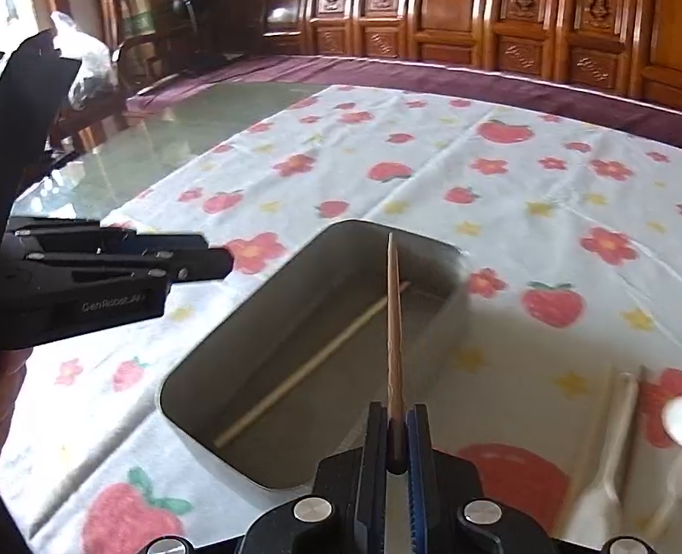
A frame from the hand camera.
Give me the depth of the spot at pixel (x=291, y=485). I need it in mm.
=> around 254 mm
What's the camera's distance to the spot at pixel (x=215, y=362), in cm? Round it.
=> around 29 cm
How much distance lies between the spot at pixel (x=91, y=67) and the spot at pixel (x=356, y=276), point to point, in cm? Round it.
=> around 187 cm
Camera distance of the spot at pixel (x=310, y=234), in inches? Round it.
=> around 18 in
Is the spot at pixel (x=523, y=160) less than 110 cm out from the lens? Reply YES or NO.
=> YES
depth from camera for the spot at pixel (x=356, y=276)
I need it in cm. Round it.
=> around 39 cm
